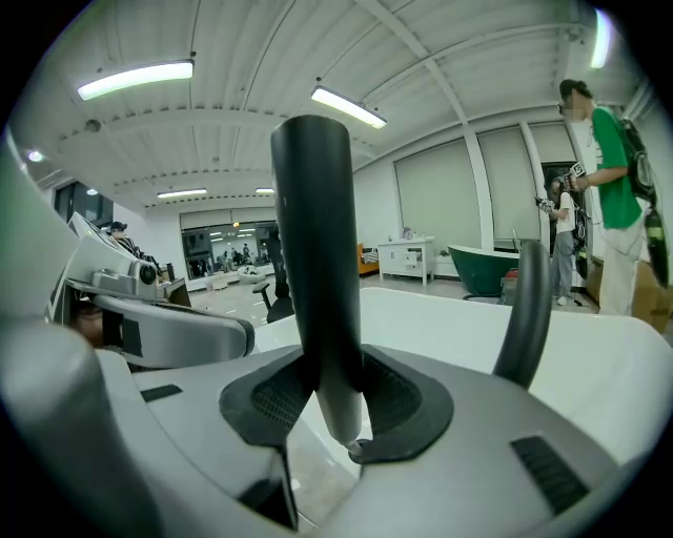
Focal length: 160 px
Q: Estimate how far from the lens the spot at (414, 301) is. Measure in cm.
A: 77.7 centimeters
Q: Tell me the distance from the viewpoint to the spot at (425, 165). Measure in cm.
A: 263.9 centimeters
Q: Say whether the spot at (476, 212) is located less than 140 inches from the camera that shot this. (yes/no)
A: yes
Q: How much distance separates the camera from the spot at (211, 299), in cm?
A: 332.2 centimeters
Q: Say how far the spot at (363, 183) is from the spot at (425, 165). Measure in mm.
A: 1618 millimeters
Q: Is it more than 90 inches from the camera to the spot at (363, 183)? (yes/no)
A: yes
